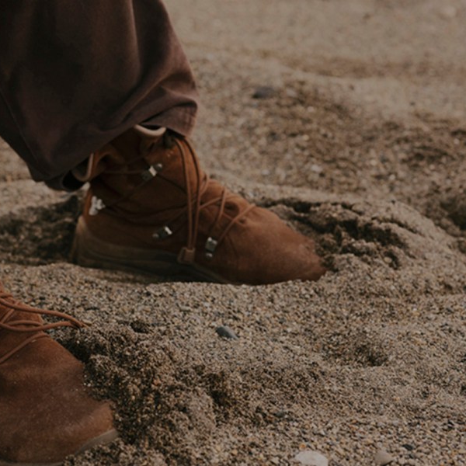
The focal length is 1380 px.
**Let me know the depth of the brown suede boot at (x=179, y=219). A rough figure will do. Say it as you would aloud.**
One hundred forty-seven centimetres

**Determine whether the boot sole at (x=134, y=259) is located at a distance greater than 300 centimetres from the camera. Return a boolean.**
False

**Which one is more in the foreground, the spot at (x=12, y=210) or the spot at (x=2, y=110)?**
The spot at (x=2, y=110)

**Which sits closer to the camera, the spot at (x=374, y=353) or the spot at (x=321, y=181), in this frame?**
The spot at (x=374, y=353)

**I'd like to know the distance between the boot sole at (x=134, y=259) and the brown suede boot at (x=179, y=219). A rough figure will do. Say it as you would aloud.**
Seven centimetres

